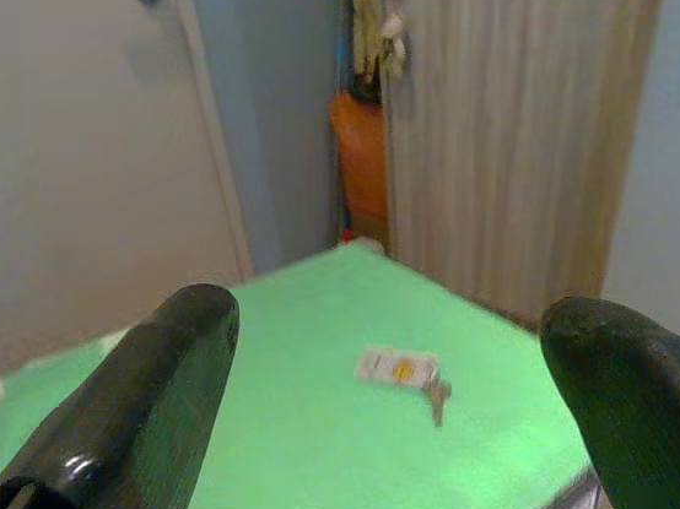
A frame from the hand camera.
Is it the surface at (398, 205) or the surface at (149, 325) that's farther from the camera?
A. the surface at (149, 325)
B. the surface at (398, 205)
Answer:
B
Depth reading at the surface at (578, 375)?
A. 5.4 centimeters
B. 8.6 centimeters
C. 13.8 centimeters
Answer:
B
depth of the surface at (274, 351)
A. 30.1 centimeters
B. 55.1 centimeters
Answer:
B
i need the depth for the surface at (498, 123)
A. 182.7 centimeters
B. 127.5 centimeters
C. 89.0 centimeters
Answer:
C
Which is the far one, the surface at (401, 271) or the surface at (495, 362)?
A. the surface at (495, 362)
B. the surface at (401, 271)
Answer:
B
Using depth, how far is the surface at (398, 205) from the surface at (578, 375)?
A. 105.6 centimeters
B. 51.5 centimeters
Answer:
A
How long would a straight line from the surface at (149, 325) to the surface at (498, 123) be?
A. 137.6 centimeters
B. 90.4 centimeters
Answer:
B
